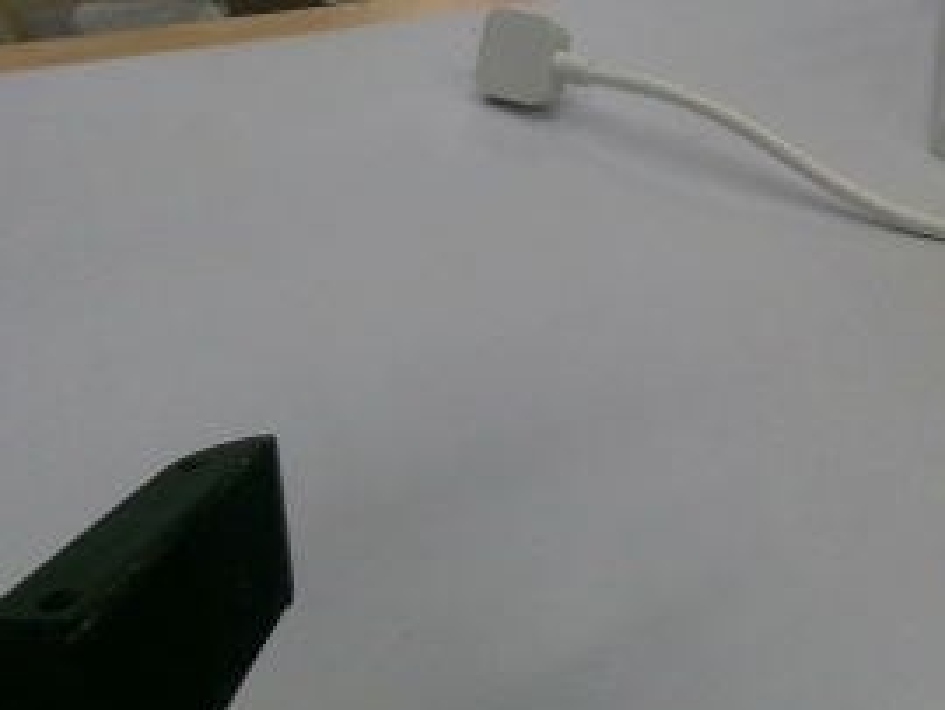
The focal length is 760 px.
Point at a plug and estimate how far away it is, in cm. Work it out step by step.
Position in the image: (523, 43)
Edges: (482, 50), (551, 64)
Apparent size = sqrt((551 - 482)^2 + (64 - 50)^2) = 70 px
Real size: about 3.1 cm
Distance = focal length * real size / apparent size = 760 * 3.1 / 70 = 33.7 cm
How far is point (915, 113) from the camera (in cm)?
35.7
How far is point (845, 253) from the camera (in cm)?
27.2
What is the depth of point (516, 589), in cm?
17.2
